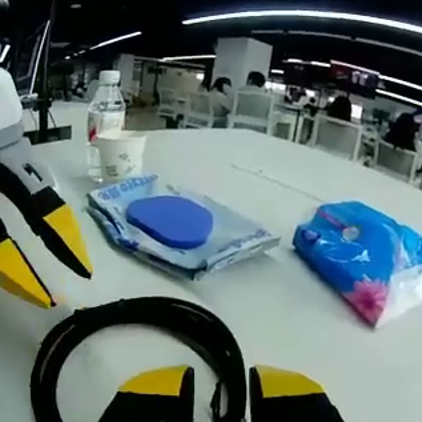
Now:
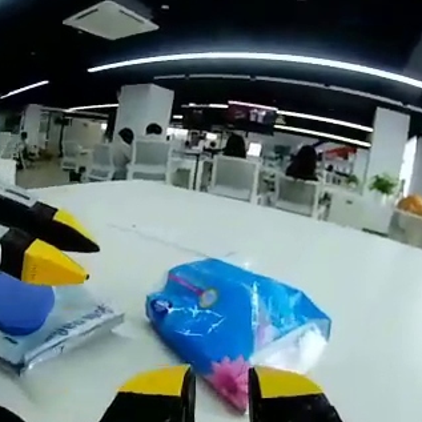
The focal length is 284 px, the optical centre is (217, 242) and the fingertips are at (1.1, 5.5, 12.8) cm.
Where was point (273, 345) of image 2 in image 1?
[403, 272]
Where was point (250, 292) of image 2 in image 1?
[390, 230]
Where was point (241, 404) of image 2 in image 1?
[373, 317]
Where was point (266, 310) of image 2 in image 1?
[400, 247]
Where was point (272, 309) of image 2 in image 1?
[403, 247]
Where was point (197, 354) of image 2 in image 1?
[341, 275]
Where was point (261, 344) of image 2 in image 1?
[398, 269]
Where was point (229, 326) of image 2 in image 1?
[370, 256]
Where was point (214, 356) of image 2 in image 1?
[357, 276]
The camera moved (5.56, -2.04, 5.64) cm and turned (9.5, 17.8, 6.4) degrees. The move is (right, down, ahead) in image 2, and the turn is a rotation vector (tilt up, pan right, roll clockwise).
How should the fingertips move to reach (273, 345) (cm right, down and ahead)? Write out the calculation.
In image 1: (403, 272)
Lens distortion: too large to triangulate
Estimated depth ≈ 18.0 cm
Right of the camera ≈ 3.8 cm
Down from the camera ≈ 6.9 cm
Offset = (right, down, depth) − fingertips = (3.8, 6.9, 18.0) − (1.1, 5.5, 12.8) = (2.7, 1.4, 5.2) cm
Between the fingers? no
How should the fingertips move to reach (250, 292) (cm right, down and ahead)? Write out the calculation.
In image 1: (390, 230)
Lens distortion: too large to triangulate
Estimated depth ≈ 21.2 cm
Right of the camera = (x − centre x) × depth / focal length = (250 − 217) × 21.2 / 284 = 2.5 cm
Down from the camera = (y − centre y) × depth / focal length = (292 − 242) × 21.2 / 284 = 3.7 cm
Offset = (right, down, depth) − fingertips = (2.5, 3.7, 21.2) − (1.1, 5.5, 12.8) = (1.4, -1.8, 8.4) cm
Between the fingers? no
